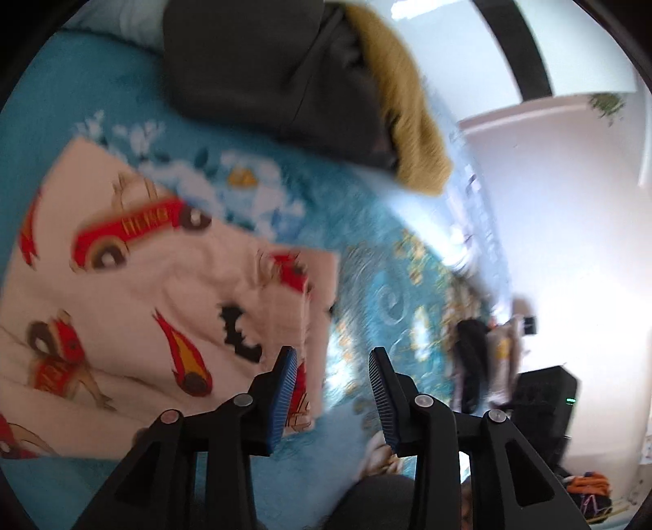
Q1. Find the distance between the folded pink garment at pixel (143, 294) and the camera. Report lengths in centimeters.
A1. roughly 11.7cm

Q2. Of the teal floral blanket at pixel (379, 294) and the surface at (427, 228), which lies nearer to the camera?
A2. the teal floral blanket at pixel (379, 294)

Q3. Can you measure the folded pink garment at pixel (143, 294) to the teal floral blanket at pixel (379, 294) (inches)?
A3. roughly 9.7in

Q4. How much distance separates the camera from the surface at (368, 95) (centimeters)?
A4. roughly 17.9cm

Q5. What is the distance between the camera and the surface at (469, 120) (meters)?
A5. roughly 1.349m

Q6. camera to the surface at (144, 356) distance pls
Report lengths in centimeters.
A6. roughly 11.1cm

